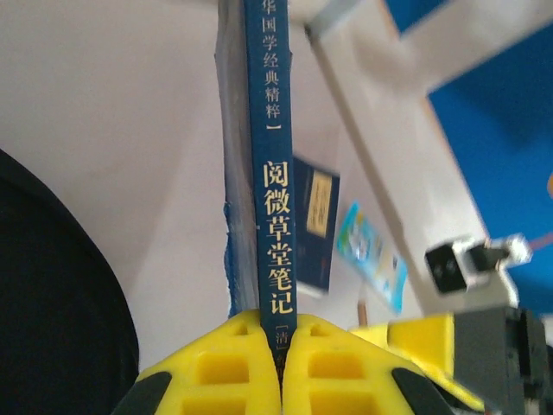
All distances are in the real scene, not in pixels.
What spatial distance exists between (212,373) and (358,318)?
45.1cm

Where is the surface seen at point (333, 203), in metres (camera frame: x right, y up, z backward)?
(0.083, 0.005, -0.504)

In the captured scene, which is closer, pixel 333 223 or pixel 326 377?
pixel 326 377

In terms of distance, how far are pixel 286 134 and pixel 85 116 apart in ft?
1.06

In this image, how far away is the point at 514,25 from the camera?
0.49m

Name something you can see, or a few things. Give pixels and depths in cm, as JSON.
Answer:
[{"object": "bag", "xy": [52, 303], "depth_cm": 21.3}]

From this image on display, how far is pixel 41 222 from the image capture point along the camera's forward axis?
21.9cm

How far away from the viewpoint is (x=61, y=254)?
222 millimetres

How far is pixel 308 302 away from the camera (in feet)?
1.42

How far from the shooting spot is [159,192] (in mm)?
352

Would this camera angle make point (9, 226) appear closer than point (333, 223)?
Yes

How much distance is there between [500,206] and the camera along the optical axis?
553mm

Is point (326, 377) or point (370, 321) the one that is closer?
point (326, 377)

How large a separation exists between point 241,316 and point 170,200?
29.1 centimetres

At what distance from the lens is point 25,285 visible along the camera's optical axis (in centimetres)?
20.6

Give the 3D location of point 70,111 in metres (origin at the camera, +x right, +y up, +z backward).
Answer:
(-0.196, 0.090, -0.320)

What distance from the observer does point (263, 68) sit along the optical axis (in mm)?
74

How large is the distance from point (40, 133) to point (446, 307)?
690 mm
